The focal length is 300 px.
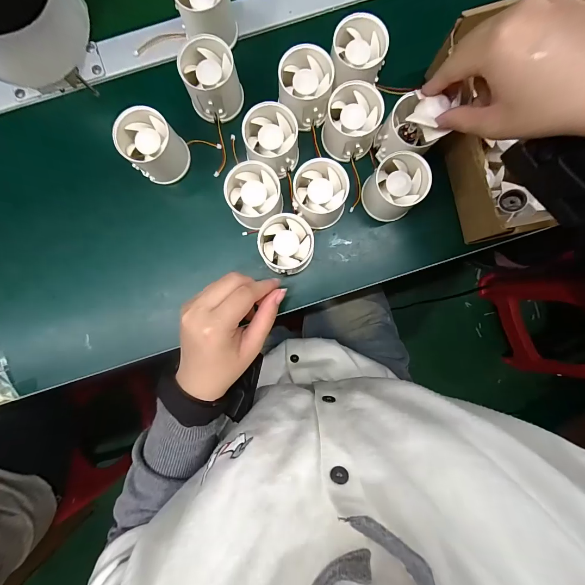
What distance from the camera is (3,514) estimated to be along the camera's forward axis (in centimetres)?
48.4

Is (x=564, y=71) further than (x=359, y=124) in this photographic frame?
No

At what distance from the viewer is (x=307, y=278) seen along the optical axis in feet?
1.087

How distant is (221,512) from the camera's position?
7.86 inches

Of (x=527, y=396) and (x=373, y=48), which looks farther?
(x=527, y=396)

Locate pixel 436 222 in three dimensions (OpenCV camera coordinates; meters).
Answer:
(0.159, -0.077, 0.336)

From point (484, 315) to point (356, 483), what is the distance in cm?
106.8

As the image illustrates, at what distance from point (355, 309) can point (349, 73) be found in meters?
0.343

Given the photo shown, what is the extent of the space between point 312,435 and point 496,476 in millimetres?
123

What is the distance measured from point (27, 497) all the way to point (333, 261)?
0.656 meters

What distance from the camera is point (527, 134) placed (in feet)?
0.624

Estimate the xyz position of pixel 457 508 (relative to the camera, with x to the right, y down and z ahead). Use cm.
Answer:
(9.9, 12.9, 18.2)

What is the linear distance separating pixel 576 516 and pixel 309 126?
0.363 m

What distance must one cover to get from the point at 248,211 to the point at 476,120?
0.195 metres

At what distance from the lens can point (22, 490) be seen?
1.671ft

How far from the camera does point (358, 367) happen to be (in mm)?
448

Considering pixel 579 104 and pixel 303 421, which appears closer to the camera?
pixel 579 104

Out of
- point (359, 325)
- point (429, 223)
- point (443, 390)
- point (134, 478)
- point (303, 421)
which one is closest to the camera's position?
point (303, 421)

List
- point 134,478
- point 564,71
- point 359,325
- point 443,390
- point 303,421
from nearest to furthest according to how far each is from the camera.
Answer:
point 564,71
point 303,421
point 134,478
point 359,325
point 443,390

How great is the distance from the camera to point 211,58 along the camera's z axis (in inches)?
11.37

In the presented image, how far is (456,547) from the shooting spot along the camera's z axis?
158 millimetres

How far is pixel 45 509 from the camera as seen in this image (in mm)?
559

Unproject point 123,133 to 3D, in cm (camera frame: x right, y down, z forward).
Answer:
(-15.8, -14.9, 28.4)
